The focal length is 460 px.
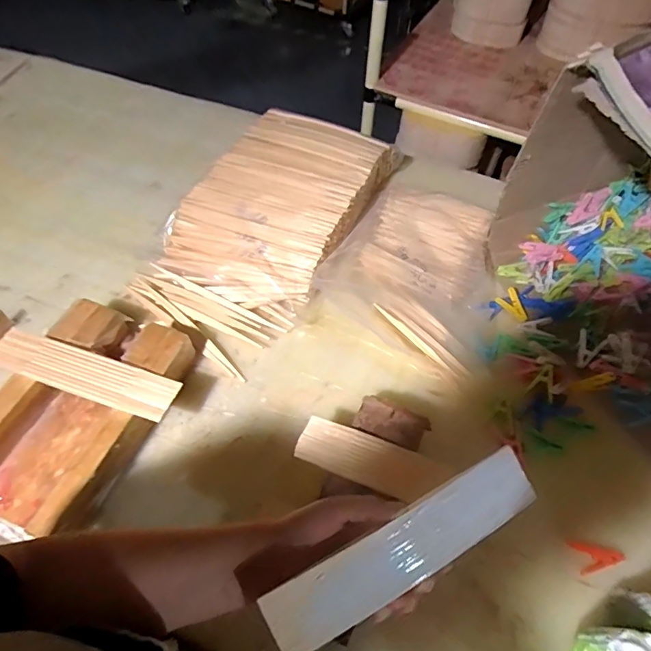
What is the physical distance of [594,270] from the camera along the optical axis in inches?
28.46

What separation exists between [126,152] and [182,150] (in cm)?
10.9

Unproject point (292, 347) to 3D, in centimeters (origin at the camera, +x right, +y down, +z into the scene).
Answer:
(-4.8, 3.2, 66.7)

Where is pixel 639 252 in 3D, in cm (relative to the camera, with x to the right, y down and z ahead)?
(48.8, -11.3, 71.6)

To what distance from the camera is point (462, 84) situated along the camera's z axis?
0.984 meters

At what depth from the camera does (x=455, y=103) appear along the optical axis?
955 mm

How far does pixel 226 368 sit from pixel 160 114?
643 millimetres

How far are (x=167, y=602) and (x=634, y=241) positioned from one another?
79.9 cm

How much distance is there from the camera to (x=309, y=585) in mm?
343

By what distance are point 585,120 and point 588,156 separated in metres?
0.094

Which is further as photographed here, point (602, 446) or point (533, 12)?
point (533, 12)

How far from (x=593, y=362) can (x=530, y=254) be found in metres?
0.198

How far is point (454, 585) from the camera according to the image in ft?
1.648

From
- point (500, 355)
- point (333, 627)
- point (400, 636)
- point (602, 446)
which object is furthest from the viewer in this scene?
point (500, 355)

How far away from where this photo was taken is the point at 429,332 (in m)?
0.673

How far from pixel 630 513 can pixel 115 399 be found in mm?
629

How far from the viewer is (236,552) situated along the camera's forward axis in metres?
0.371

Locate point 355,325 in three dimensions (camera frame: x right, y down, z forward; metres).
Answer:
(0.044, 0.001, 0.681)

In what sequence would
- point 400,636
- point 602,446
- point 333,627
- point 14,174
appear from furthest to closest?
point 14,174, point 602,446, point 400,636, point 333,627

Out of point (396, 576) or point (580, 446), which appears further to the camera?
point (580, 446)

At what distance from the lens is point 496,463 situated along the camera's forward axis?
39.6cm

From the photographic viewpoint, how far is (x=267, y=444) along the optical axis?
0.591 meters

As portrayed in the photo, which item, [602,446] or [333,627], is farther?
[602,446]
